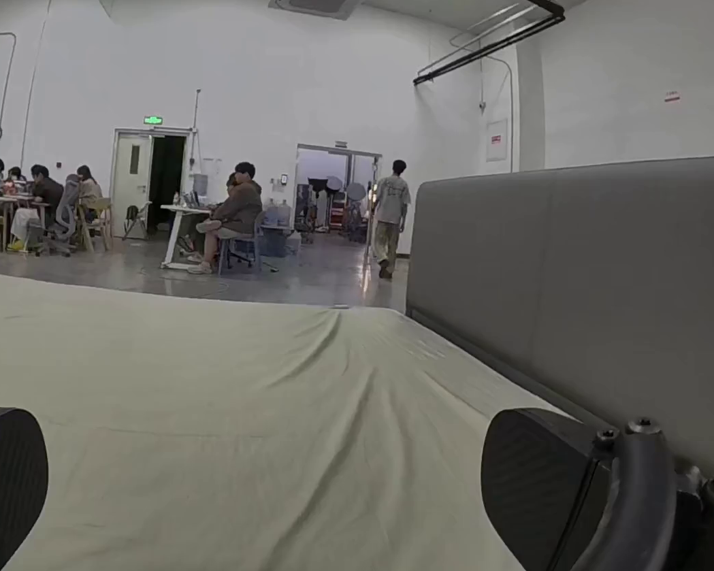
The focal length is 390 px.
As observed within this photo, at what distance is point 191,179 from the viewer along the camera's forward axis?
6.281 metres

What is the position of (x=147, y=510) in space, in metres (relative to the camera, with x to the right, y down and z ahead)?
(-0.224, 0.278, 0.366)

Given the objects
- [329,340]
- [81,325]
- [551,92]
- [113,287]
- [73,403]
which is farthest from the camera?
[551,92]

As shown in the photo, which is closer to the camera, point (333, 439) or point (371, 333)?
point (333, 439)

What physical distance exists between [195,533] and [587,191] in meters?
0.883

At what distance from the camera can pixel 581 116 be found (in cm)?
622.5

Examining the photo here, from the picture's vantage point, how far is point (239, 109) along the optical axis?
6362 millimetres

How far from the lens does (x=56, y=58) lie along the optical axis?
4.829 m

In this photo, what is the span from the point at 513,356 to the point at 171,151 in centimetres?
701.7

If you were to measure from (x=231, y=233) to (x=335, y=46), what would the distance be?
16.394ft

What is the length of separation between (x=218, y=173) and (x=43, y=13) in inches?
202.89

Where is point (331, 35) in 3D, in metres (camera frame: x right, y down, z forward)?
(-0.300, -4.923, 6.633)

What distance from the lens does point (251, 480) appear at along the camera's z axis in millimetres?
473

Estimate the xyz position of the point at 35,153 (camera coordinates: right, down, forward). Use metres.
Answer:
(-5.889, -2.316, 5.106)

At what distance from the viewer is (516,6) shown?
18.903 feet

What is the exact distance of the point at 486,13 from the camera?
6.545 metres

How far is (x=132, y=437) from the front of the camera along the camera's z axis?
490mm

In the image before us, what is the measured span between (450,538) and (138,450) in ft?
1.412

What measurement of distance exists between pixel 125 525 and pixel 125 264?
4.533 meters

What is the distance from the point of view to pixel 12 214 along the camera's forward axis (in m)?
3.450

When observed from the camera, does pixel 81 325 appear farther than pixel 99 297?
No

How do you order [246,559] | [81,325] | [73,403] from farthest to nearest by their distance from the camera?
[81,325]
[73,403]
[246,559]

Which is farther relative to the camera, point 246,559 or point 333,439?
point 333,439
